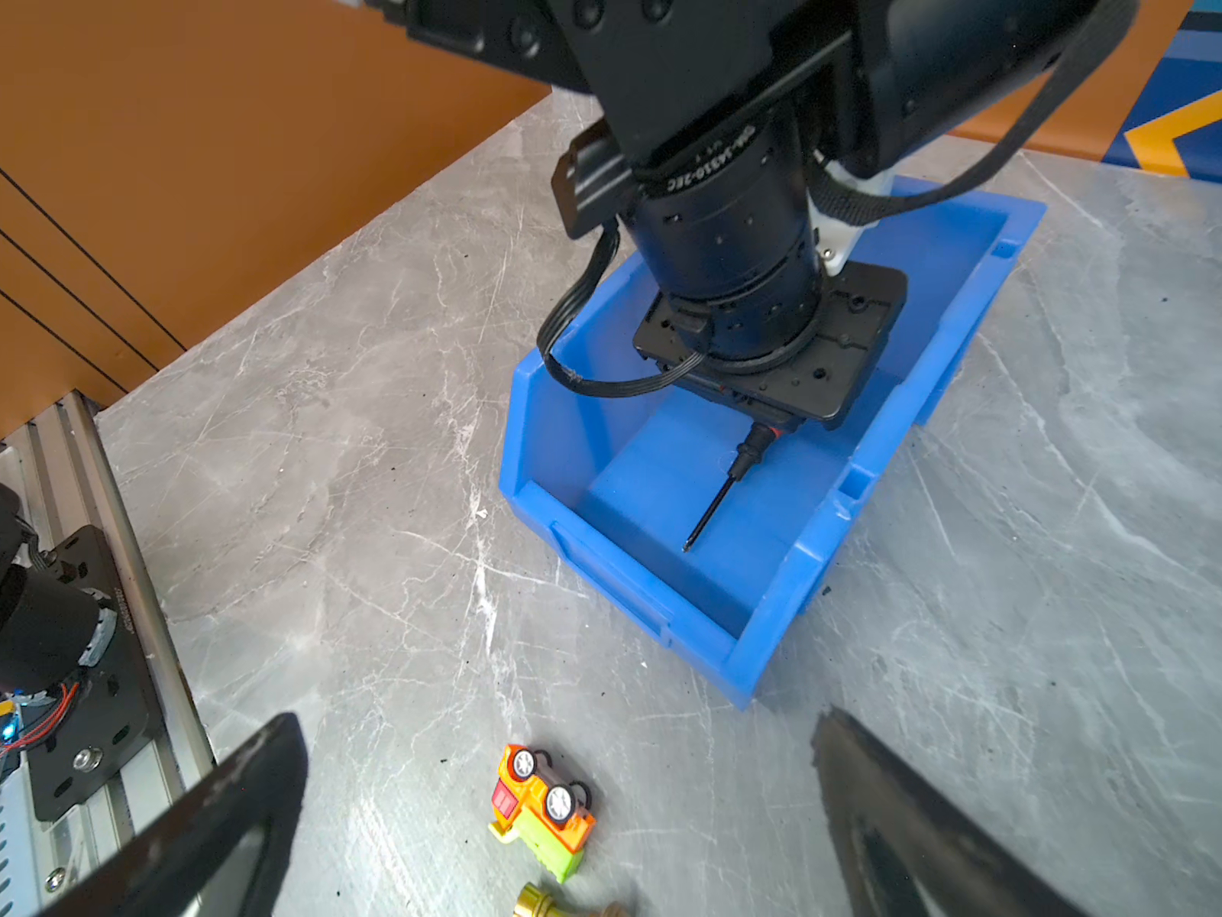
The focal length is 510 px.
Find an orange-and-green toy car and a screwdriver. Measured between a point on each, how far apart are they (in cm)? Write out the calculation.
Orange-and-green toy car: pixel (543, 816), depth: about 22.0 cm
Screwdriver: pixel (752, 444), depth: about 29.9 cm
Gap in the image plane: about 19.1 cm
Depth gap = 29.9 - 22.0 = 7.9 cm
Distance = sqrt(gap in the image plane^2 + depth gap^2) = sqrt(19.1^2 + 7.9^2) = 20.7 cm
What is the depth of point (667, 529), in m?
0.304
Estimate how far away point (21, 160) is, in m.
0.437
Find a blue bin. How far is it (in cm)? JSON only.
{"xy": [609, 469], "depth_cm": 33.4}
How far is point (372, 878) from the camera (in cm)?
24.2
